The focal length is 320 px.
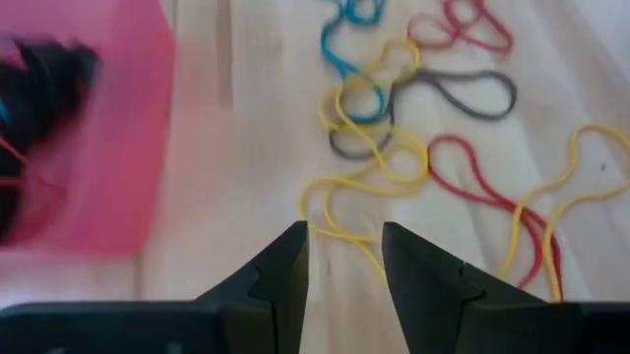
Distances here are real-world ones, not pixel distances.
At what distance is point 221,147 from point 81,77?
4.40 inches

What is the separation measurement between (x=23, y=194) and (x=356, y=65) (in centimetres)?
22.2

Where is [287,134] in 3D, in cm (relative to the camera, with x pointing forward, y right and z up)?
(20.2, -1.9, 2.9)

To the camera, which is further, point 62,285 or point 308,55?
point 308,55

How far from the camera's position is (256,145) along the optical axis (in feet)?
0.66

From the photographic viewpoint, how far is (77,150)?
0.21 meters

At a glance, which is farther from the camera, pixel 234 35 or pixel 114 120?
pixel 234 35

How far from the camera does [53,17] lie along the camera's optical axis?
0.753 feet

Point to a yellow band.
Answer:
[339, 231]

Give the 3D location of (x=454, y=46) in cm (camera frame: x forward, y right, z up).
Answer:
(21.9, 9.4, 9.2)

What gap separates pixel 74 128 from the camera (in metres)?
0.21

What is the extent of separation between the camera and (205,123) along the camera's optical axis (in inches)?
8.26

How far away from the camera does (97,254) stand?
181 mm

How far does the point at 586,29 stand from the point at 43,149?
374 mm

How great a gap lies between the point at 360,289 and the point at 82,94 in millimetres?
225

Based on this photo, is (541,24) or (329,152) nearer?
(329,152)

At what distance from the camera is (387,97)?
207mm

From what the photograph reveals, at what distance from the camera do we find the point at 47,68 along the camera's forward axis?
19.7 centimetres
